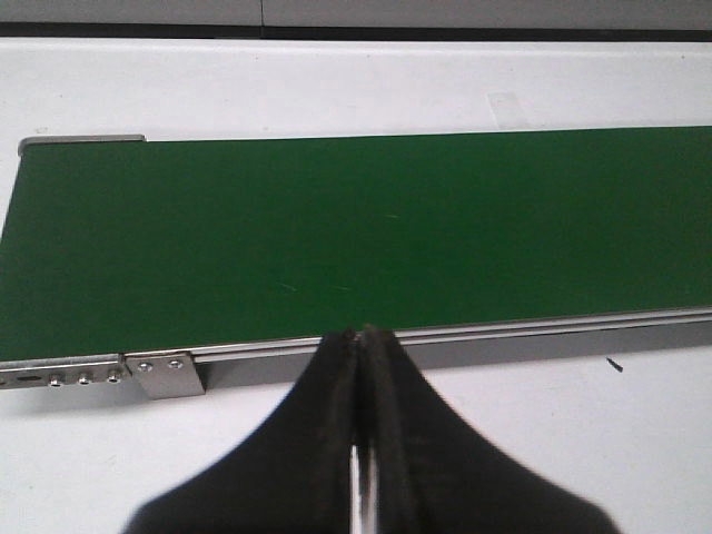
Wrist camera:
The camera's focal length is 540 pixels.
Tell me how far into the scene the spot at (85, 508) sits, measured from the camera.
A: 31.0 cm
B: 63.4 cm
A
Between the spot at (85, 508) and the spot at (419, 117), how far is it?
A: 38.8 cm
B: 62.7 cm
A
How far back from the spot at (382, 393) is the spot at (496, 120) along the optical axis?
A: 21.1 cm
B: 41.6 cm
C: 10.7 cm
B
Depth-wise, the spot at (59, 392) or the spot at (134, 342): which comes first?
A: the spot at (59, 392)
B: the spot at (134, 342)
B
How far is it from the spot at (59, 392) over to the spot at (134, 342)?
A: 9.2 cm
B: 5.8 cm
A
